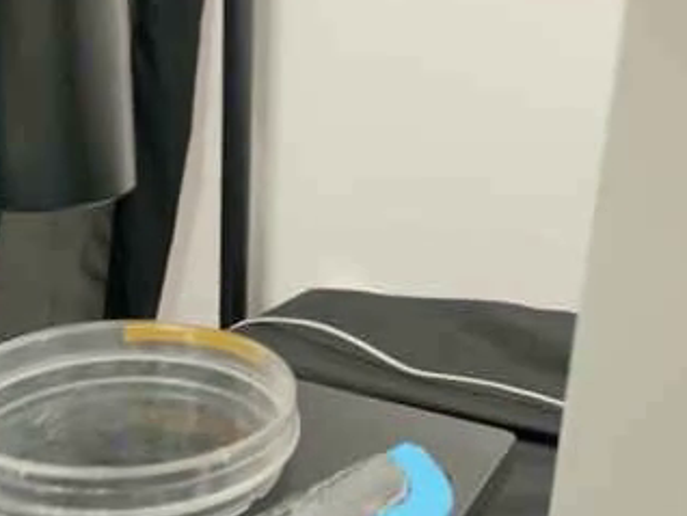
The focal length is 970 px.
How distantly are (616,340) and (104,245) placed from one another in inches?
36.41

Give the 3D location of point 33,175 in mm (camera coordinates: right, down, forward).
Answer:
(-59, -16, 186)

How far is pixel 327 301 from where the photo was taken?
2.963 ft

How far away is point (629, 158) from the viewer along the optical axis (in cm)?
14.0

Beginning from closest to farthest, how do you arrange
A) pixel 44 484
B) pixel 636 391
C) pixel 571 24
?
pixel 636 391
pixel 44 484
pixel 571 24

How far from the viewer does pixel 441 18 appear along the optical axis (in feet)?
2.76

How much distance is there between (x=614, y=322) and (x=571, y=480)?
2.7 cm

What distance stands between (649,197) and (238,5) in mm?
805

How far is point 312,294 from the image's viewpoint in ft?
3.00

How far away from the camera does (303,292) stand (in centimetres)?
92.1

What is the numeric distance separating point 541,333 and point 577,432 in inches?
27.10

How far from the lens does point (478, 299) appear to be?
0.88 m

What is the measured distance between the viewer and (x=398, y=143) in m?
0.88

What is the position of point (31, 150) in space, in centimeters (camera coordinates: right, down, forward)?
(-5.9, -2.0, 18.4)

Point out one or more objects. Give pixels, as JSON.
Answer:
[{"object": "dish", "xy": [115, 458]}]

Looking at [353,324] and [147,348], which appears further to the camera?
[353,324]

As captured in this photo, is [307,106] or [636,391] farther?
[307,106]

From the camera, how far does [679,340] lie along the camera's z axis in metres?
0.14
